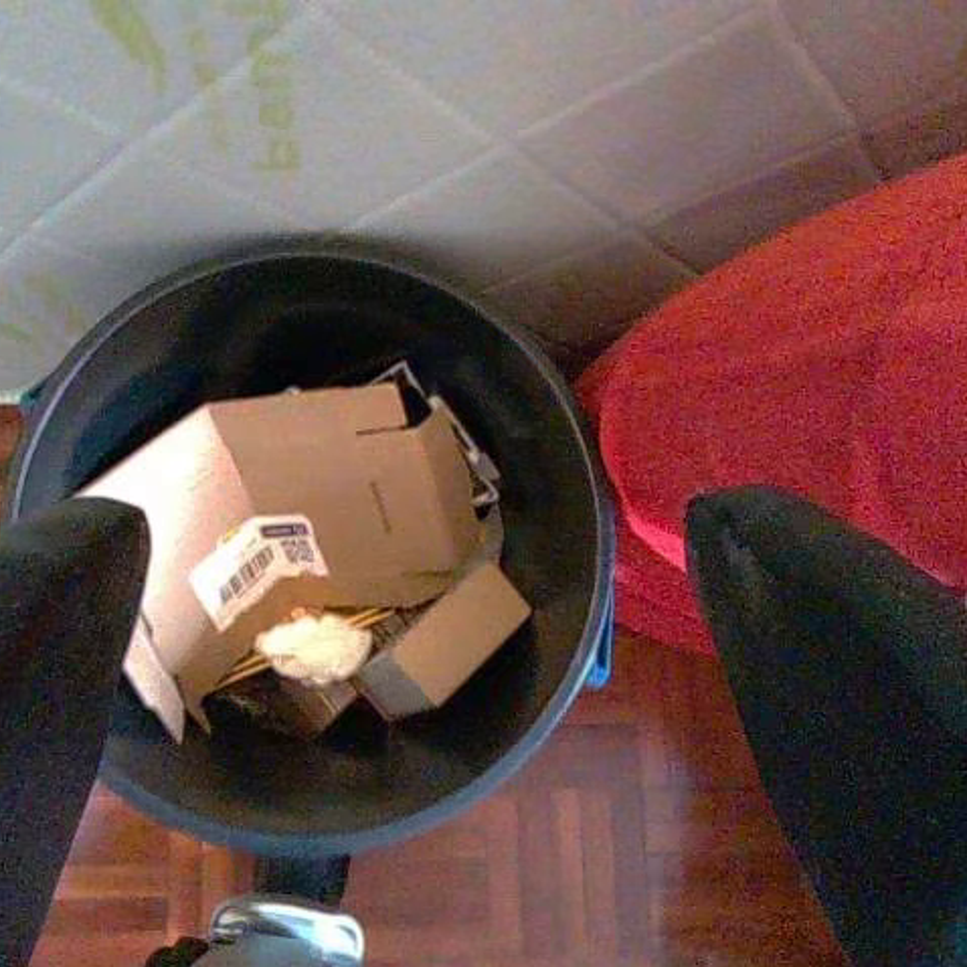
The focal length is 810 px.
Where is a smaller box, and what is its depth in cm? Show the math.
Pixel: (458, 632)
Edges: (417, 618), (471, 672)
Apparent size = sqrt((471 - 417)^2 + (672 - 618)^2) = 76 px
True size: about 4.3 cm
Distance from the camera = focal length * true size / apparent size = 810 * 4.3 / 76 = 45.8 cm
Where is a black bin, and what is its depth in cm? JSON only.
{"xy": [259, 324], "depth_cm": 46.4}
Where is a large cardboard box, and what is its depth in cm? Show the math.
Pixel: (282, 500)
Edges: (208, 406), (319, 605)
Apparent size = sqrt((319 - 208)^2 + (605 - 406)^2) = 228 px
True size: about 15.5 cm
Distance from the camera = focal length * true size / apparent size = 810 * 15.5 / 228 = 55.1 cm
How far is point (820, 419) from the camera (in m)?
0.235
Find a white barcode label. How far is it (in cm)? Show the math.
Pixel: (274, 547)
Edges: (196, 596), (312, 533)
Apparent size = sqrt((312 - 196)^2 + (596 - 533)^2) = 132 px
True size: about 8.3 cm
Distance from the camera = focal length * true size / apparent size = 810 * 8.3 / 132 = 50.9 cm
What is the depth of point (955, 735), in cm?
6.0
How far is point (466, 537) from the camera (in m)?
0.502
